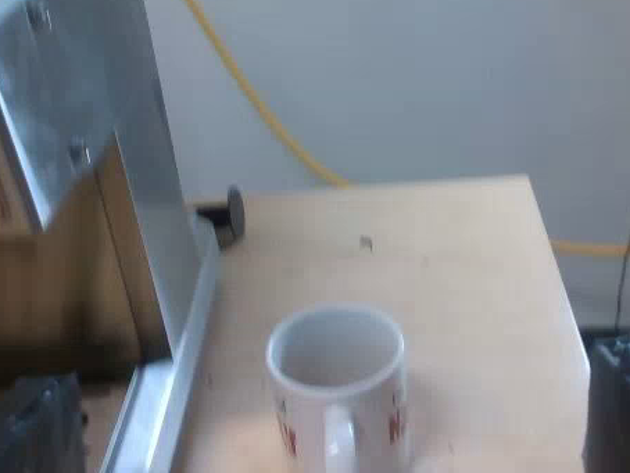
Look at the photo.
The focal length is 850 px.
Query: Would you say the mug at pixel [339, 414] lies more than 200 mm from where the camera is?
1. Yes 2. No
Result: 1. Yes
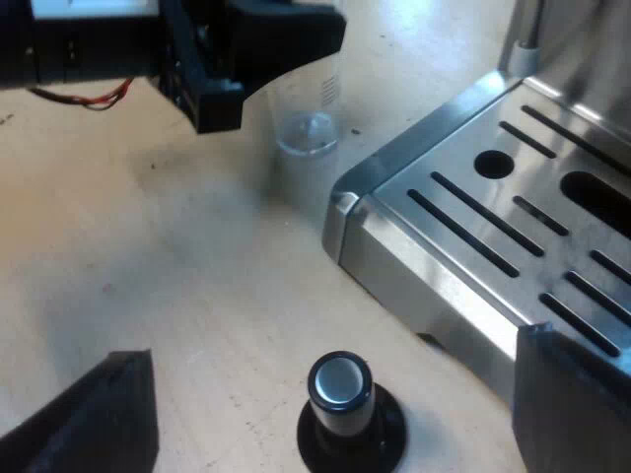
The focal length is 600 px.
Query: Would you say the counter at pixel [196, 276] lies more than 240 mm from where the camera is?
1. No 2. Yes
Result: 2. Yes
